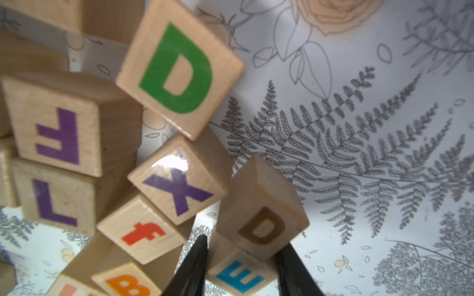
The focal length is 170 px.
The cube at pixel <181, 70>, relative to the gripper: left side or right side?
left
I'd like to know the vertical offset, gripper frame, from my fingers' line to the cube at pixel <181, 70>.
up 85mm
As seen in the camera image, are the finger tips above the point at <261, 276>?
yes
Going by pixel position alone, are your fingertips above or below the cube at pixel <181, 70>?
below
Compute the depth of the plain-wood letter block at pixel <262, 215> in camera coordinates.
68mm
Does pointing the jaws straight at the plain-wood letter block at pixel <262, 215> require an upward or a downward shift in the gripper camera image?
up
